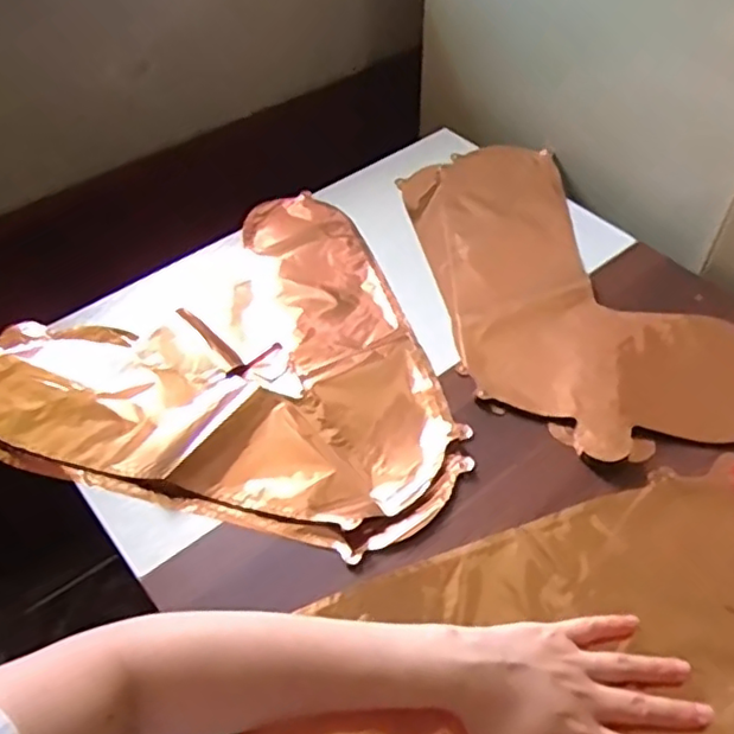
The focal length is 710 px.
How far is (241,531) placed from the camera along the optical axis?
521mm

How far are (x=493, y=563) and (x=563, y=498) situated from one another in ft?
0.255

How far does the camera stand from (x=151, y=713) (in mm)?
390

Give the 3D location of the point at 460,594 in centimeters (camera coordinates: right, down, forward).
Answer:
(6.5, 15.7, 49.0)

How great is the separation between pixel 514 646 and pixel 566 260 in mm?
406

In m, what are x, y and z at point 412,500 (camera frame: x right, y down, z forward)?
(0.034, 0.100, 0.531)

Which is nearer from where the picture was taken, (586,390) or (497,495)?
(497,495)

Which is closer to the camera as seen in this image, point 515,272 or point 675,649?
point 675,649

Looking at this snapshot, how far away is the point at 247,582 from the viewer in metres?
0.493

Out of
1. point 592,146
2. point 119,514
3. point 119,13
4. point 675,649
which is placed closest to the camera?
point 675,649

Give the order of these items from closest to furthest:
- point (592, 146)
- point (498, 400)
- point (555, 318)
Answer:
1. point (498, 400)
2. point (555, 318)
3. point (592, 146)

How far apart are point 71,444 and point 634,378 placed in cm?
46.9

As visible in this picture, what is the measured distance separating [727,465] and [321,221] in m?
0.445

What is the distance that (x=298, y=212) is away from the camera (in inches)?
30.08

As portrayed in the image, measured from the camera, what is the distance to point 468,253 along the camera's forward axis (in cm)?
74.1

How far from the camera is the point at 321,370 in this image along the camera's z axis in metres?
0.619

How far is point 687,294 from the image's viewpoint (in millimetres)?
696

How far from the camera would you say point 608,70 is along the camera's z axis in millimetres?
1087

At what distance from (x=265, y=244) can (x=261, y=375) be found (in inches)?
6.58

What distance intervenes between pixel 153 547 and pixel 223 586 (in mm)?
65

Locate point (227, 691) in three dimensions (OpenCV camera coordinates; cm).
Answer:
(-8.0, 18.6, 40.2)

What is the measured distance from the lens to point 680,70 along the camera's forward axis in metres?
1.077

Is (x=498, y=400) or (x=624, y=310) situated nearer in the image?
(x=498, y=400)
